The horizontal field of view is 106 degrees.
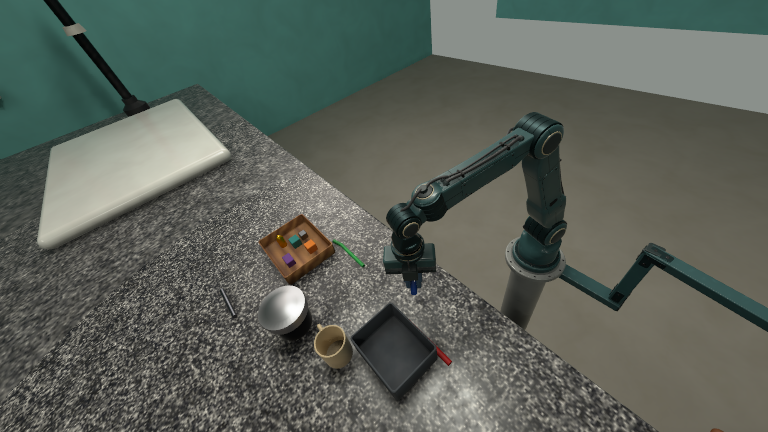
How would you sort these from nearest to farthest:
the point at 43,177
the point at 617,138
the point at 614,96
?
the point at 43,177 < the point at 617,138 < the point at 614,96

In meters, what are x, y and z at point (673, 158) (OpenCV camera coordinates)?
(2.397, -0.476, 2.418)

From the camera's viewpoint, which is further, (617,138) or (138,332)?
(617,138)

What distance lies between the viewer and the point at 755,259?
1737mm

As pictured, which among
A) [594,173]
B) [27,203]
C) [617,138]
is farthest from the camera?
[617,138]

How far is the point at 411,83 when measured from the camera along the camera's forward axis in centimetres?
433.8

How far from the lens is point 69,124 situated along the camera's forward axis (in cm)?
266.4

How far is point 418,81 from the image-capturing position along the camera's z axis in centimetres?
434.8

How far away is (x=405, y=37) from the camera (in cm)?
455.5

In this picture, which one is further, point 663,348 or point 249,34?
point 249,34

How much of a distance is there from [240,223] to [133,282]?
441 millimetres

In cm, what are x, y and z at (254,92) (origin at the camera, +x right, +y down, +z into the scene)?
(-156.7, -149.4, 353.4)

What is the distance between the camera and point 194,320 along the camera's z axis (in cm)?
98.1

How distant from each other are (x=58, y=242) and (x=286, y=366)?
4.523 feet

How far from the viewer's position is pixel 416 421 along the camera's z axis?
0.69 meters

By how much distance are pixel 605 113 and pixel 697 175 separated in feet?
3.53

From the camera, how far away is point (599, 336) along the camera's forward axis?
62.33 inches

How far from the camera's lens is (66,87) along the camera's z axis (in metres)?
2.55

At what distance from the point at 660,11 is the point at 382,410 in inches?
247.84

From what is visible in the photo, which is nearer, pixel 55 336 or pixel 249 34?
pixel 55 336

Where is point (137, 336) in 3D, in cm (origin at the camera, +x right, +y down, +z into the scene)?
(-82.1, 40.1, 97.3)

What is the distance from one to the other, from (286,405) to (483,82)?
14.024 feet

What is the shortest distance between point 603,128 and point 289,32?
140.91 inches
